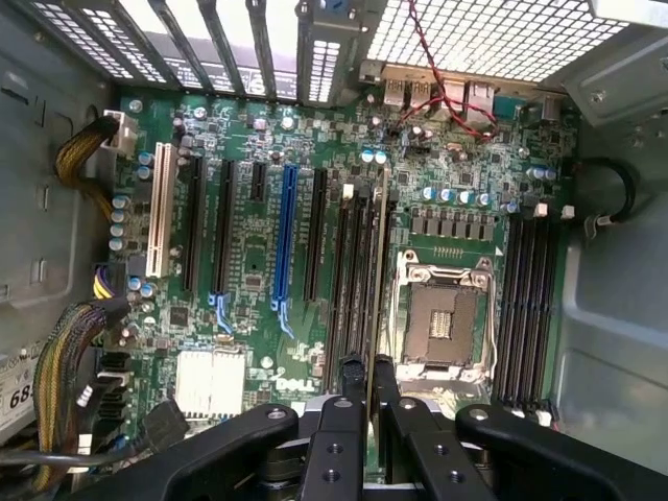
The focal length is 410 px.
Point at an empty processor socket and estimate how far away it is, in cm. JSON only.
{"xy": [443, 325], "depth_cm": 29.4}
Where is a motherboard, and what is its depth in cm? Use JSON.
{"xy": [251, 240], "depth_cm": 28.1}
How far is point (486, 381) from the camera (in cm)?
29.8
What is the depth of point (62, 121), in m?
0.22
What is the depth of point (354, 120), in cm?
28.4
